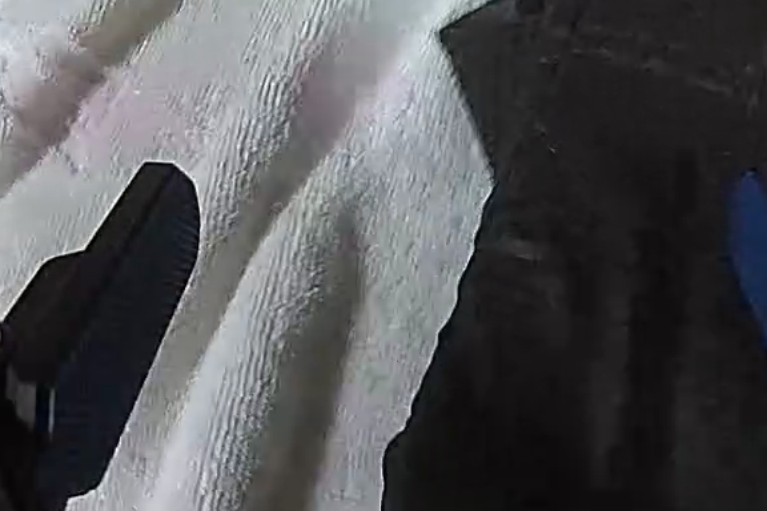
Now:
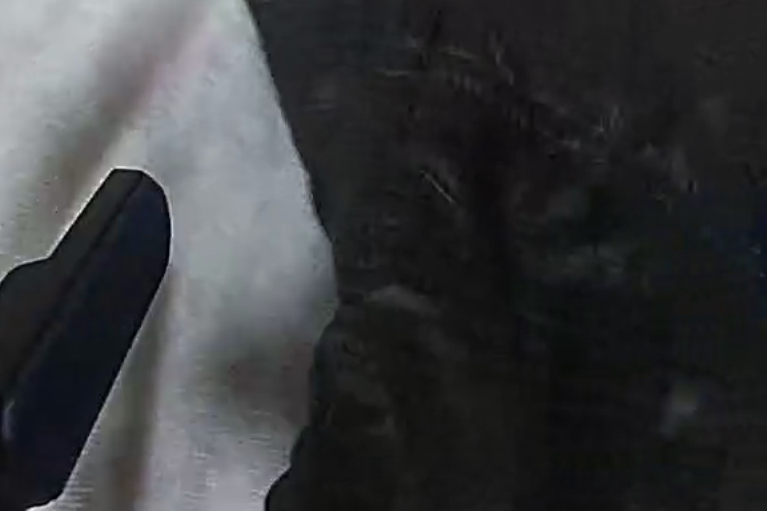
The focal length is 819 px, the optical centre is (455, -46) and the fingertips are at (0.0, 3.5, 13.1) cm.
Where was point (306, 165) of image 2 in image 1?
[489, 179]
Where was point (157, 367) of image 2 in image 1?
[343, 365]
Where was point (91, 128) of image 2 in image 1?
[288, 155]
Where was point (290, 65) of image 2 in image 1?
[475, 92]
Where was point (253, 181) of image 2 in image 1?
[444, 199]
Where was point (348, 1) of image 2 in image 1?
[521, 21]
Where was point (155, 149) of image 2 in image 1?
[348, 173]
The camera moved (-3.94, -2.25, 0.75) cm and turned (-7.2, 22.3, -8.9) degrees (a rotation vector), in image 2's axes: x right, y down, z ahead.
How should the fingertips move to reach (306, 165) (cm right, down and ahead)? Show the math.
In image 1: (489, 179)
Lens distortion: small
With the camera's turn undone = (489, 179) rotated by (7.2, -22.3, 8.9) degrees = (133, 59)
Disparity in x = 133 - 306 = -173 px
Pixels from centre = 133 - 455 = -322 px
Depth = (focal length * move right - pixels from centre * move ahead) / disparity = (819 * (-3.94) - (-322) * 0.75) / (-173) = (-3226.86 - (-241.5)) / (-173) = -2985.36 / (-173) = 17.3 cm
Right of the camera: about -3.3 cm
Down from the camera: about 4.6 cm
Offset = (right, down, depth) - fingertips = (-3.3, 4.6, 17.3) - (0.0, 3.5, 13.1) = (-3.3, 1.1, 4.2) cm
Is that point where the fingertips would close? no
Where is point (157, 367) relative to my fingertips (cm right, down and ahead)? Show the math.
In image 1: (343, 365)
Lens distortion: too large to triangulate
Depth: about 14.5 cm
Right of the camera: about -6.1 cm
Down from the camera: about 8.5 cm
Offset = (right, down, depth) - fingertips = (-6.1, 8.5, 14.5) - (0.0, 3.5, 13.1) = (-6.1, 5.0, 1.4) cm
Is that point where the fingertips would close? no
